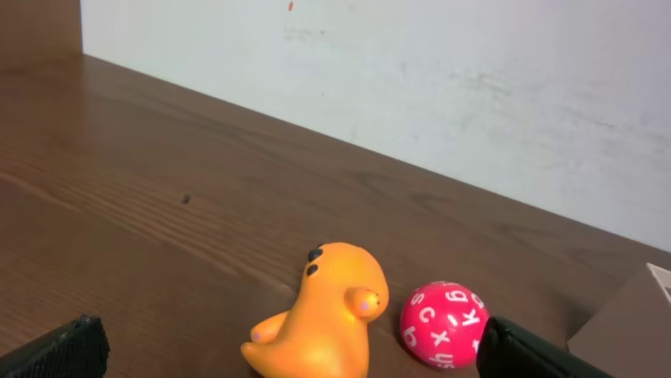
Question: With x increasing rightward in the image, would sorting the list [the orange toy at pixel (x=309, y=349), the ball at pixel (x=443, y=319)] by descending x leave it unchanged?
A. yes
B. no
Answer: B.

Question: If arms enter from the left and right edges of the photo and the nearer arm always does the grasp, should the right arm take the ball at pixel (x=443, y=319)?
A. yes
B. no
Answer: A.

